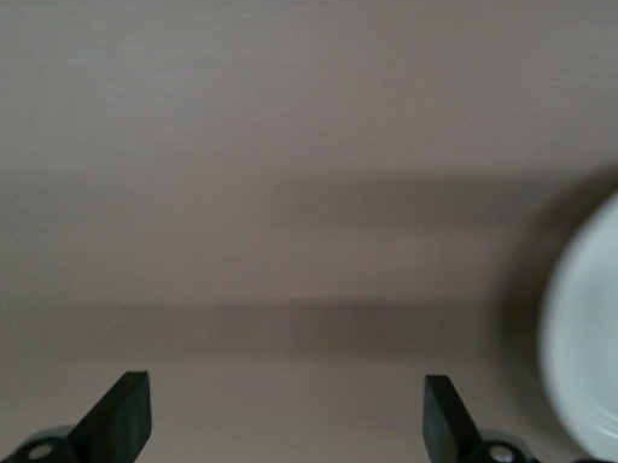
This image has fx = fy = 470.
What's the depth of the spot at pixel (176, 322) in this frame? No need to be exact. 28 centimetres
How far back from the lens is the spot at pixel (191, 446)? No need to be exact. 30 centimetres
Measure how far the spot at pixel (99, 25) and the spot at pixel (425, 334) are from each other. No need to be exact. 25 centimetres
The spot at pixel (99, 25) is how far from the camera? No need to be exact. 24 centimetres
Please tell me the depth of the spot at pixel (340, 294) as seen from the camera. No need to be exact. 27 centimetres
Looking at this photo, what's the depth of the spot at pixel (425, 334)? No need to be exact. 27 centimetres
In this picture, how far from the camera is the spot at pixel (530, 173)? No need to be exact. 25 centimetres
